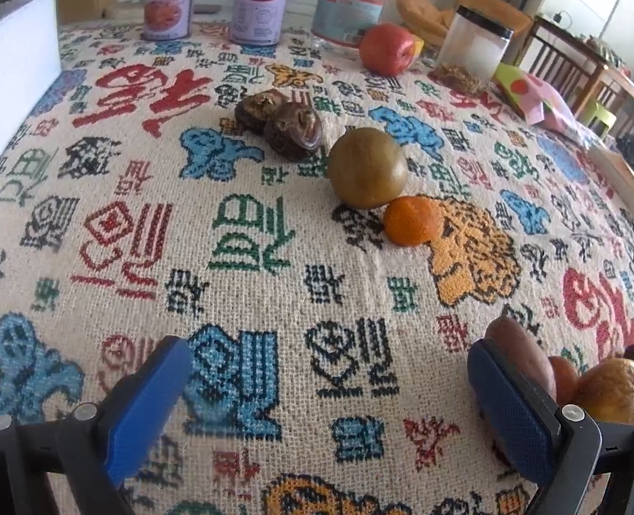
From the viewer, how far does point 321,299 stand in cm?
16.5

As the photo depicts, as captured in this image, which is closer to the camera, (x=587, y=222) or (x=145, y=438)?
(x=145, y=438)

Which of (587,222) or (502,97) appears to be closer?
(587,222)

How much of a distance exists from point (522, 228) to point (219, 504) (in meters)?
0.276

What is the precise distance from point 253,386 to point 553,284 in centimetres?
22.2

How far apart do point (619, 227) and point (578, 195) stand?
81 millimetres

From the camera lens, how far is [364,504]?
11.1 cm

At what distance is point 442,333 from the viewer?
168 millimetres

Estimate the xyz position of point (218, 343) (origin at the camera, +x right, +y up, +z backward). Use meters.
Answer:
(-0.043, -0.038, -0.141)

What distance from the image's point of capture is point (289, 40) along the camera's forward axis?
14.40 inches

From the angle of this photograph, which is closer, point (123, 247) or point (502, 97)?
point (123, 247)

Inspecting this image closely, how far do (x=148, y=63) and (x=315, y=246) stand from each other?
27.2 cm

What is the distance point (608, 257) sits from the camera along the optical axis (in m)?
0.245

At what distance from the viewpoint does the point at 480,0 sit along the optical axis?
1.599 metres

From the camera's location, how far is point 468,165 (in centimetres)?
27.5

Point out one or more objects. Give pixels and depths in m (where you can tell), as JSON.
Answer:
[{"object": "mandarin", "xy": [409, 220], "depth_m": 0.186}, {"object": "yellow pear", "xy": [615, 390]}, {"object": "small orange fruit", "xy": [562, 377], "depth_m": 0.136}, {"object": "red apple", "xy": [387, 48], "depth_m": 0.317}, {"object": "green-brown round fruit", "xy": [367, 176], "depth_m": 0.179}, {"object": "glass jar", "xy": [354, 7]}]

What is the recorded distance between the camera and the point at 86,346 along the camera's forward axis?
4.83 inches

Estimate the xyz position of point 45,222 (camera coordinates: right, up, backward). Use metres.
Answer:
(-0.158, 0.018, -0.150)
